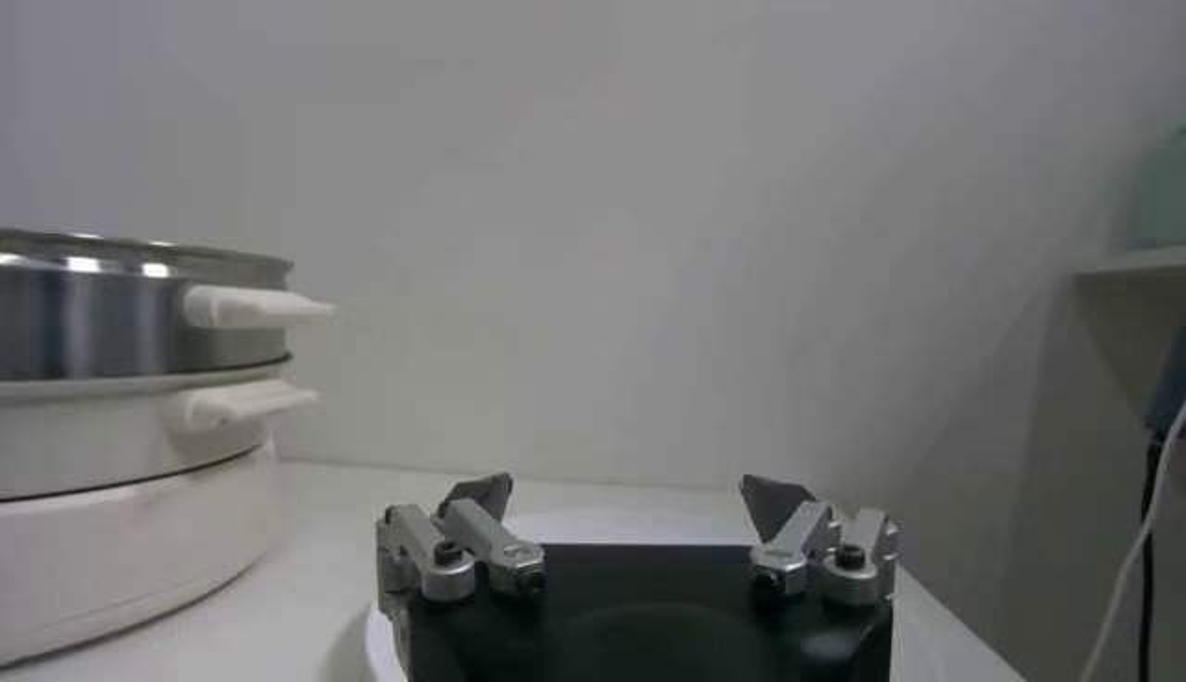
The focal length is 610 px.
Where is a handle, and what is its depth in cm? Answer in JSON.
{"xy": [219, 306], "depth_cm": 34.0}
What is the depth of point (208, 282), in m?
0.35
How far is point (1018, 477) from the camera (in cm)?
72.0
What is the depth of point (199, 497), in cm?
36.3
